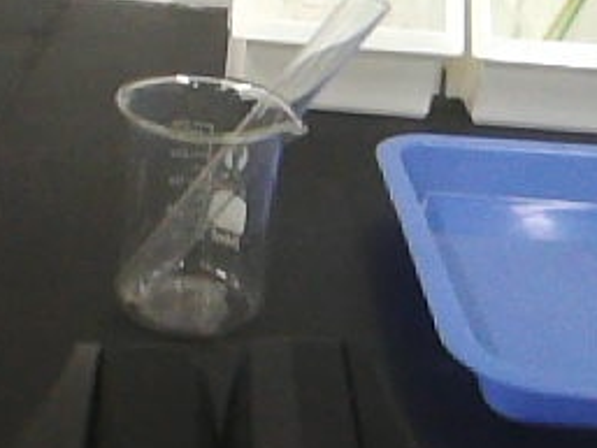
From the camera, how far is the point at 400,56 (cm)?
76.2 centimeters
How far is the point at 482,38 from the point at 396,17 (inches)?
3.5 inches
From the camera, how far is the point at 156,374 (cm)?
11.1 centimeters
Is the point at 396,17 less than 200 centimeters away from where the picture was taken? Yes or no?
yes
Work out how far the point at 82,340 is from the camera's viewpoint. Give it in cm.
49.4 centimeters
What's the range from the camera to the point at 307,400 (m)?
0.104 meters
